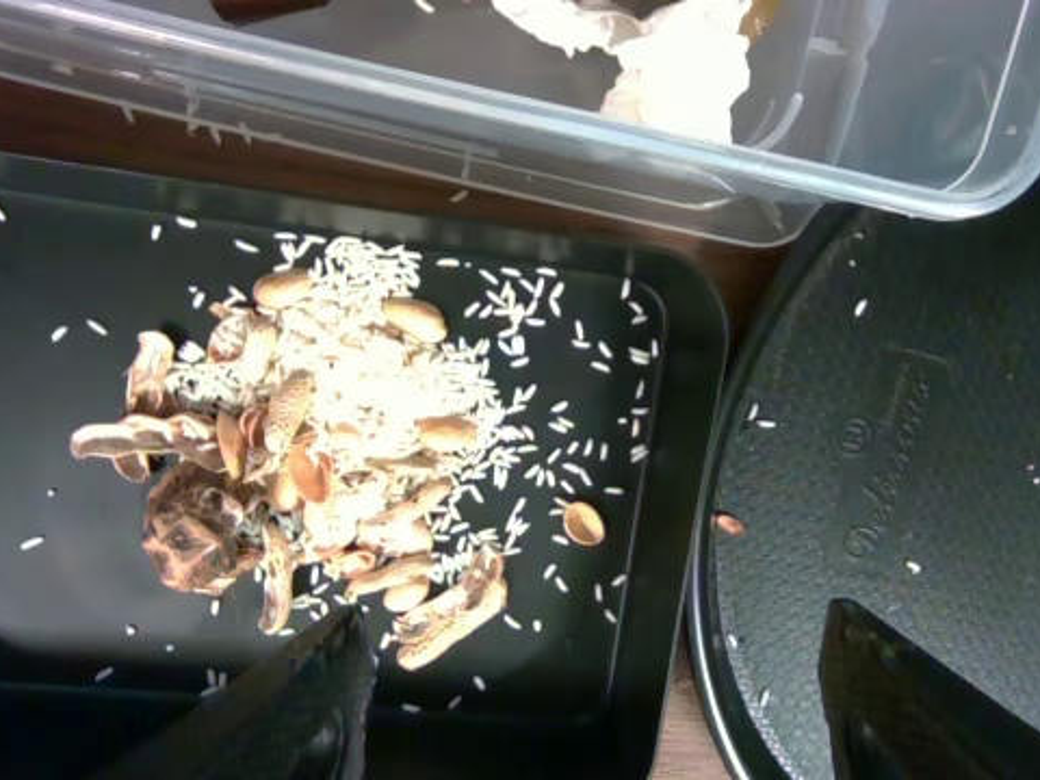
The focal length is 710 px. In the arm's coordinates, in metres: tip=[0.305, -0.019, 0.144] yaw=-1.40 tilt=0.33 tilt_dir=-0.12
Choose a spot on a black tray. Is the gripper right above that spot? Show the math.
Black tray: at (20, 618)
Where the gripper would land: (556, 428)
Gap right in the image ≈ -0.180 m
Gap up in the image ≈ -0.063 m
Image right, in the arm's axes = (cos(yaw), sin(yaw)) = (cos(-1.40), sin(-1.40)) = (0.170, -0.985)
Image up, in the arm's axes = (-sin(yaw), cos(yaw)) = (0.985, 0.170)
Move = gap right · image right + gap up · image up = -0.180 · (0.170, -0.985) + (-0.063) · (0.985, 0.170) = (-0.093, 0.167) m
Goal = tip + move = (0.305, -0.019) + (-0.093, 0.167) = (0.212, 0.148) m
Length of the move = √((-0.093)² + 0.167²) = 0.191 m
Lined up (within 0.02 m)? 0.191 ≥ 0.02, so no
